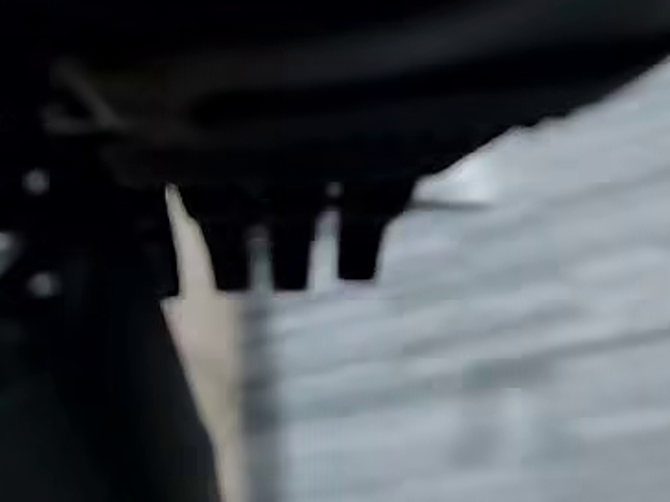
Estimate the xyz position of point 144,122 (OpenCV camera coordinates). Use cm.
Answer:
(-2.0, -1.3, 5.7)

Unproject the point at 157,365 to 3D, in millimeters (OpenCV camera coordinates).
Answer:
(-25, 16, 76)

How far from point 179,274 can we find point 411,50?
2.15 inches

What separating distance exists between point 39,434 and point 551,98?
0.07 m

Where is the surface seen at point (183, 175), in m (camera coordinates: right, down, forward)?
(-0.020, -0.010, 0.070)

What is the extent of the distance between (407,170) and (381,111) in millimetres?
17

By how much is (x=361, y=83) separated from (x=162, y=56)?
1.9 centimetres

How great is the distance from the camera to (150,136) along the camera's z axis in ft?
0.20

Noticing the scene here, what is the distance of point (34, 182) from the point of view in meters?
0.06

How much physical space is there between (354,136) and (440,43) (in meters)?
0.01

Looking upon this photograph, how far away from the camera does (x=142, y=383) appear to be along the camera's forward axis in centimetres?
7.2

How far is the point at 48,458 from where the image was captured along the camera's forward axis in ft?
0.21

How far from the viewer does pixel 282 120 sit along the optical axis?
0.06 meters

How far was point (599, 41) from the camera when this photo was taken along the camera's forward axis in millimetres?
58

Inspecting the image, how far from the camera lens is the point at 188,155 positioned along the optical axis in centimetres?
6.6

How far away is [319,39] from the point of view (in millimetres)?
51

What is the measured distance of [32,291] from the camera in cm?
5.9
